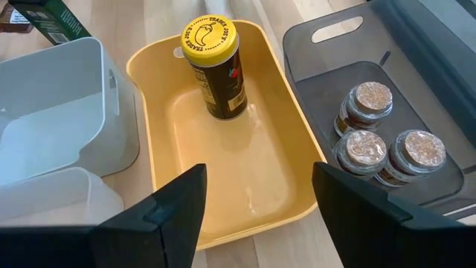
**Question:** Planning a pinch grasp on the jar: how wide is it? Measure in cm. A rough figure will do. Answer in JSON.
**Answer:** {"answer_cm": 4}

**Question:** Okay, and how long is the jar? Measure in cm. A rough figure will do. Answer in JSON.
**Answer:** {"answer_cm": 11}

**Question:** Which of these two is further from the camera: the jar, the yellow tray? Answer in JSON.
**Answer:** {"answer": "yellow tray"}

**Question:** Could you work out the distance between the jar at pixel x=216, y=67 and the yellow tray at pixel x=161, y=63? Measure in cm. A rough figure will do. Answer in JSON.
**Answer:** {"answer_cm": 9}

